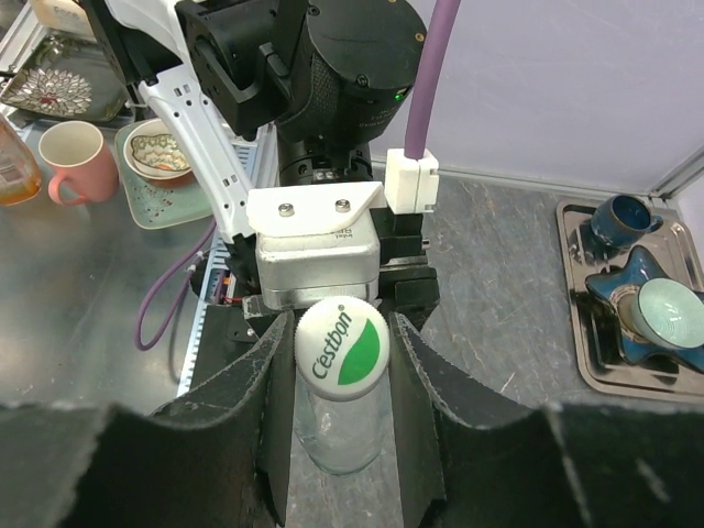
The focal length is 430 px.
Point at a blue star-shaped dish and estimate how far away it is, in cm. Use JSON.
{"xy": [641, 268], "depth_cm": 69.6}
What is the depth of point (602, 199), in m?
0.817
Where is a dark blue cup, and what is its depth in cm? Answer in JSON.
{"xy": [622, 219], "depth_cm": 74.4}
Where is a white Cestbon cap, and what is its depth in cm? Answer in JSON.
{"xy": [341, 332], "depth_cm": 13.1}
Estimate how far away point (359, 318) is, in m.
0.133
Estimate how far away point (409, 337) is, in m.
0.119
